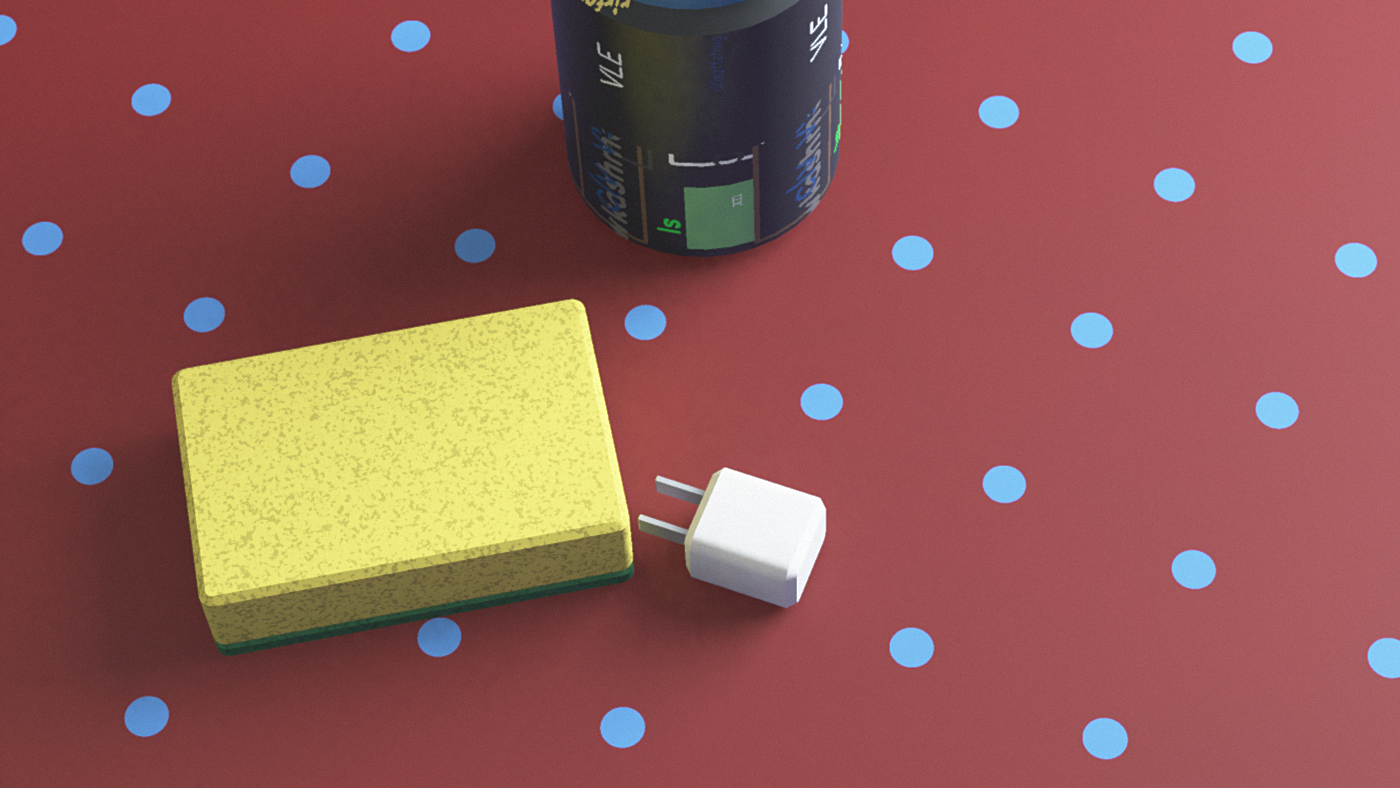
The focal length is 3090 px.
The distance separating the spot at (x=359, y=564) and the plug located at (x=747, y=535) is roughly 0.102 meters.
From where the picture was taken, the spot at (x=829, y=167) is about 0.882 meters away.
Along the camera's viewing axis, the plug located at (x=747, y=535) is 0.814 meters out.
In camera coordinates, the sponge located at (x=400, y=477) has a depth of 0.814 meters.
The distance separating the spot at (x=829, y=167) and the sponge located at (x=400, y=477) is roughly 0.160 meters.
From the look of it, the spot at (x=17, y=127) is 0.916 meters from the camera.
From where the picture was taken, the spot at (x=1027, y=625) is about 0.822 meters away.
The camera is separated from the spot at (x=637, y=145) by 0.838 meters.
